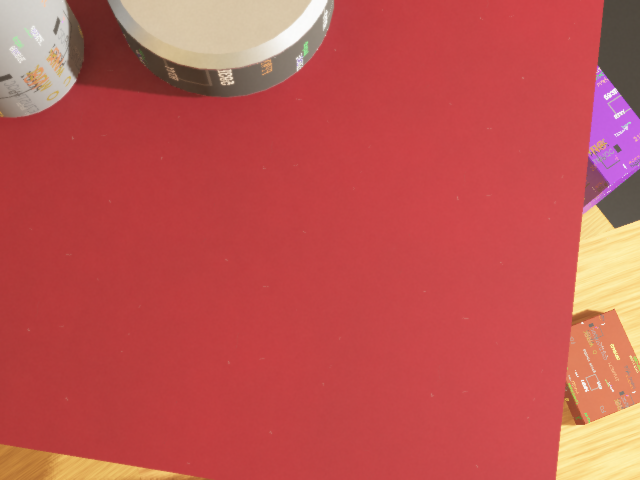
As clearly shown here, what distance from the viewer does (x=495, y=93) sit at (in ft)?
1.134

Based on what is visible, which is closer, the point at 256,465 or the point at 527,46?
the point at 256,465

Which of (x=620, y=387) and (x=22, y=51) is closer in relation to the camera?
(x=22, y=51)

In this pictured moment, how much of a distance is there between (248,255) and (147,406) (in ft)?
0.215

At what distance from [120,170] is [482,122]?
139mm

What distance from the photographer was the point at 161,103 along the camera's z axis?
344mm

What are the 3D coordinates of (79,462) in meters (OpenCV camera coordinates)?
(-0.221, 0.205, 0.821)

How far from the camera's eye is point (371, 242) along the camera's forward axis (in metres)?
0.333

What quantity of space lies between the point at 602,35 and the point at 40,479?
1.368 meters

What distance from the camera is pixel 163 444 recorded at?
0.317 m

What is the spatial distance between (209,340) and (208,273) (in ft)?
0.081

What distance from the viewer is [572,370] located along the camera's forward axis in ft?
2.671

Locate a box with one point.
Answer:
(600,369)

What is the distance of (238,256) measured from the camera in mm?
331

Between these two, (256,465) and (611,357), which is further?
(611,357)

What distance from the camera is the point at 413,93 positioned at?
0.345m

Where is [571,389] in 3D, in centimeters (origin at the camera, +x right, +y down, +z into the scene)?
(22.8, 13.6, 81.0)

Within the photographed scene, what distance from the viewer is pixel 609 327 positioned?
823mm
